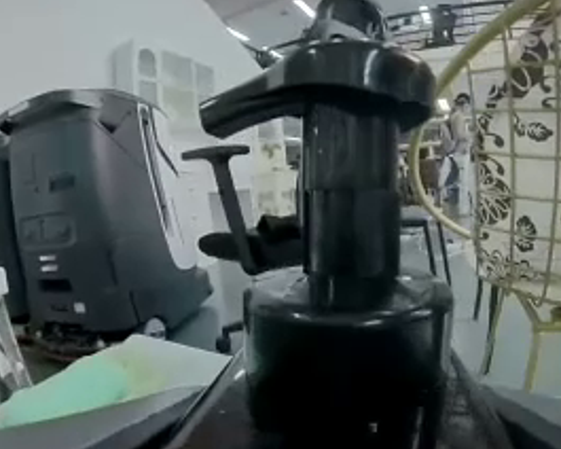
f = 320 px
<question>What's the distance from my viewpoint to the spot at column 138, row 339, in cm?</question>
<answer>The camera is separated from the spot at column 138, row 339 by 27.5 centimeters.</answer>
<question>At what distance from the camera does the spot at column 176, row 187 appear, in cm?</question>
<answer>The estimated depth of the spot at column 176, row 187 from the camera is 153.2 centimeters.</answer>
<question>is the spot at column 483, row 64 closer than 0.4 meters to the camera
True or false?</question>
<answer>True</answer>
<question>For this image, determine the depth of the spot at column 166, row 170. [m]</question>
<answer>The spot at column 166, row 170 sits 1.467 meters from the camera.</answer>
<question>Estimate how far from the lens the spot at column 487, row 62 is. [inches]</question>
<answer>The spot at column 487, row 62 is at a depth of 7.6 inches.</answer>
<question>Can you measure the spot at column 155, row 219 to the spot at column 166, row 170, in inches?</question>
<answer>As the crow flies, the spot at column 155, row 219 to the spot at column 166, row 170 is 9.8 inches.</answer>
